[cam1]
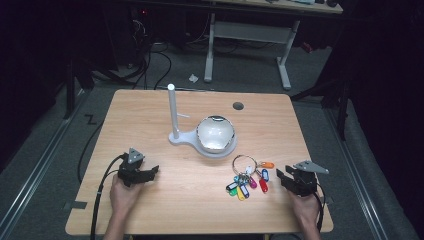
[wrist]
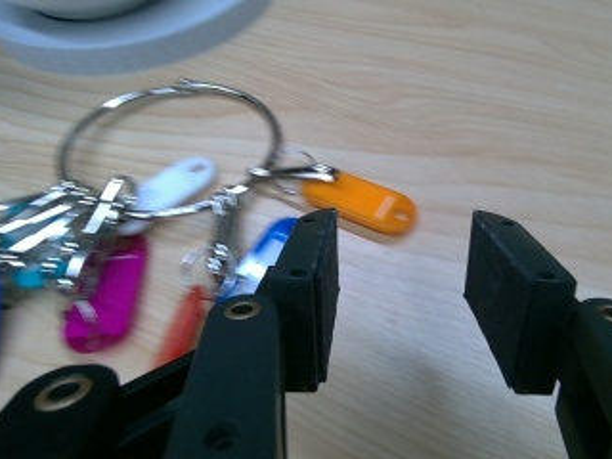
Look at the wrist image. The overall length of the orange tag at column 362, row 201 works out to 0.05 m.
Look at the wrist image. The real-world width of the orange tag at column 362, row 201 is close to 0.02 m.
